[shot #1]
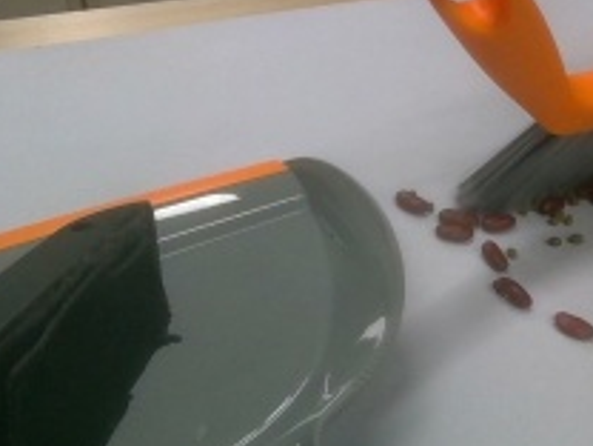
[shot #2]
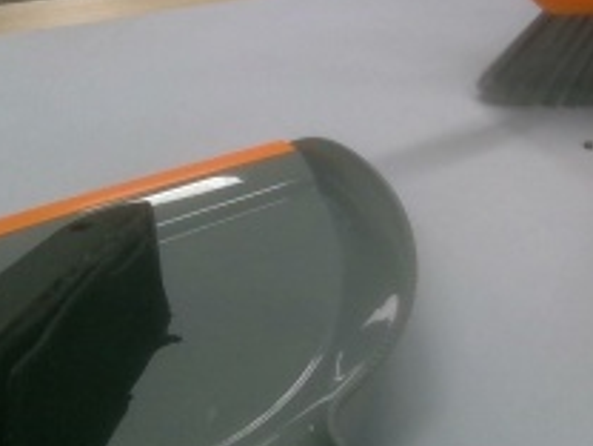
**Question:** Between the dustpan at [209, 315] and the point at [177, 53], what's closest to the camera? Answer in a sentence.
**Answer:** Comparing the dustpan at [209, 315] with the point at [177, 53], the nearer to the camera is the dustpan at [209, 315].

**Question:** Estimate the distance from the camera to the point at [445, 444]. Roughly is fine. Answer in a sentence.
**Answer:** From where the picture was taken, the point at [445, 444] is about 0.18 meters away.

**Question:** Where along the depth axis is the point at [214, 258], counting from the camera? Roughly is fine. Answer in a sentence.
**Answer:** The point at [214, 258] sits 0.23 meters from the camera.

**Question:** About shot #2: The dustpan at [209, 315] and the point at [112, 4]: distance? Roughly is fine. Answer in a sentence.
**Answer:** The straight-line distance between the dustpan at [209, 315] and the point at [112, 4] is 0.32 meters.

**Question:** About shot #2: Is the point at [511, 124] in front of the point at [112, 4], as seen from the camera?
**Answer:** yes

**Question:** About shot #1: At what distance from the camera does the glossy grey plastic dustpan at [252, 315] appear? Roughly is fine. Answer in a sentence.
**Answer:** The z-distance from the camera to the glossy grey plastic dustpan at [252, 315] is 0.22 meters.

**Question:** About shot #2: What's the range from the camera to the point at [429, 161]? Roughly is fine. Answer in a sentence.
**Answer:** The depth of the point at [429, 161] is 0.29 meters.

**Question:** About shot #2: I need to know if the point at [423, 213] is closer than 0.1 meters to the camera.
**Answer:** no

